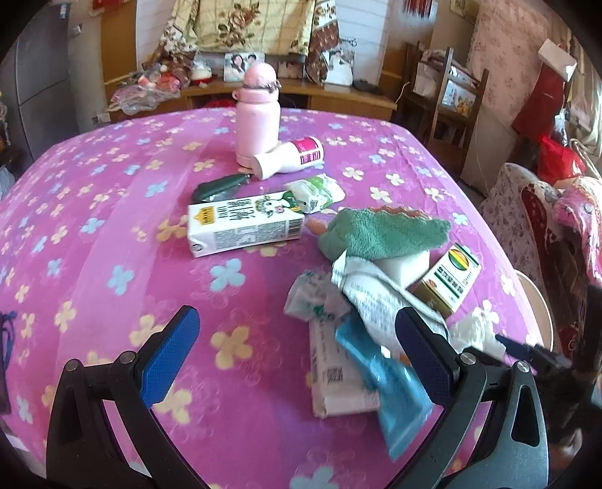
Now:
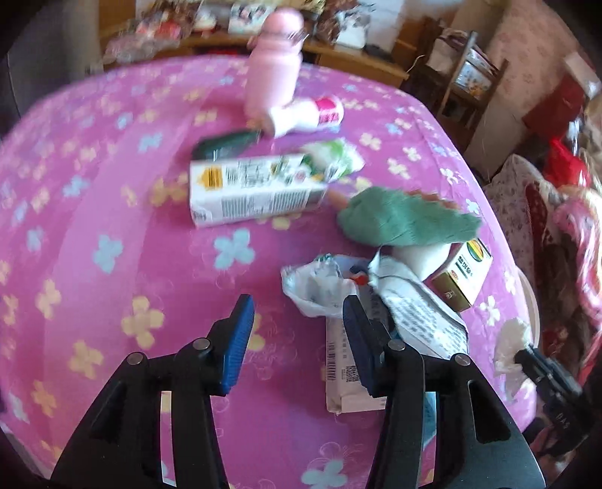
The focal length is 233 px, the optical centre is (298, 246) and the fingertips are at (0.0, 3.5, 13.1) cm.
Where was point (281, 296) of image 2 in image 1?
[268, 312]
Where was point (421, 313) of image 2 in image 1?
[390, 309]
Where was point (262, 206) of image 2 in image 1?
[249, 237]
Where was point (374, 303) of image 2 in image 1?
[348, 307]
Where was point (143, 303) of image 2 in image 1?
[149, 320]
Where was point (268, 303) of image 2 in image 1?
[256, 318]
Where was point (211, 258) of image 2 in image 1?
[207, 283]
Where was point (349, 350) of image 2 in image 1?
[329, 354]
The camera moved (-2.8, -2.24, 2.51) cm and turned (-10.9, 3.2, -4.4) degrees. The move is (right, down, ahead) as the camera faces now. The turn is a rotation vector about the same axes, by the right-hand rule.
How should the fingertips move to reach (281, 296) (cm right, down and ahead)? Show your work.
Match in image 1: (268, 312)
Lens distortion: small
Corrected for the turn = (268, 312) rotated by (10.9, -3.2, 4.4) degrees = (253, 264)
Parallax in y = 264 - 296 = -32 px
Pixels from centre = 264 - 246 = 18 px
Depth = (focal length × move down - pixels from centre × move ahead) / parallax = (233 × (-2.24) - 18 × 2.51) / (-32) = (-521.92 - 45.18) / (-32) = -567.1 / (-32) = 17.7 cm
Right of the camera = (x - centre x) × depth / focal length = (281 - 298) × 17.7 / 233 = -1.3 cm
Down from the camera = (y - centre y) × depth / focal length = (296 - 246) × 17.7 / 233 = 3.8 cm
Offset = (right, down, depth) - fingertips = (-1.3, 3.8, 17.7) - (0.0, 3.5, 13.1) = (-1.3, 0.3, 4.6) cm
Would closing now pinch that exact spot? no
